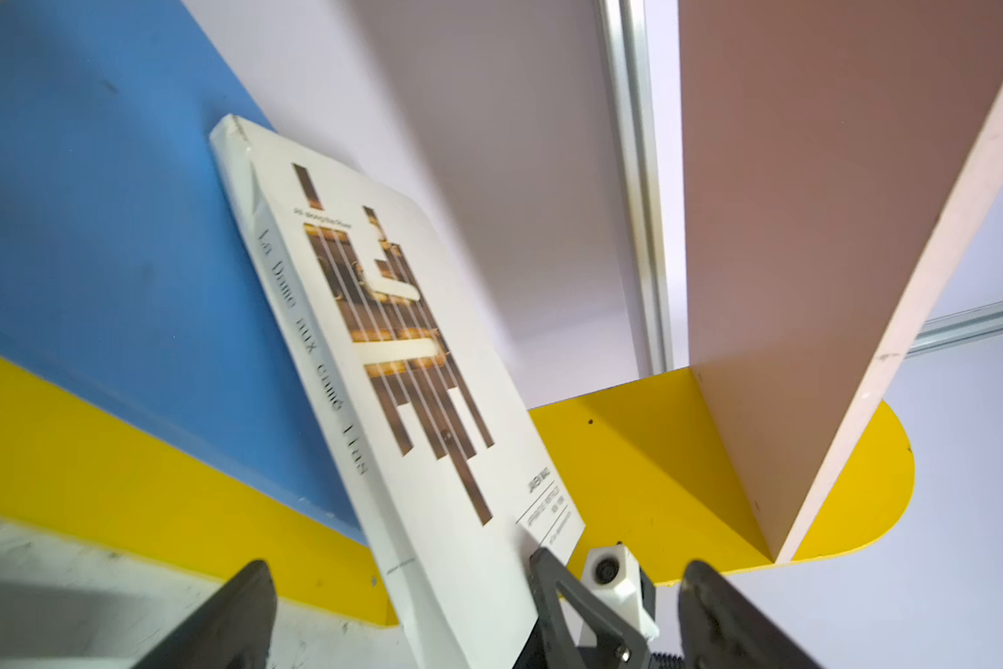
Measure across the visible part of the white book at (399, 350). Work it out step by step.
Physical span ≈ 27.2 cm
Opposite edges: (319, 154), (521, 646)
Apparent span = √((521 − 319)² + (646 − 154)²) = 532 px
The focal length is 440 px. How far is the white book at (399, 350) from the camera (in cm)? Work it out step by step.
Depth = focal length × physical span / apparent span = 440 × 27.2 / 532 = 22.5 cm
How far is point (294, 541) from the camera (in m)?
0.38
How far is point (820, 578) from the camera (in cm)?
56.0
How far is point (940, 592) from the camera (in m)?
0.51
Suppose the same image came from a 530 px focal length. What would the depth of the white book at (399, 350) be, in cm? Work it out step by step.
Depth = focal length × physical span / apparent span = 530 × 27.2 / 532 = 27.1 cm
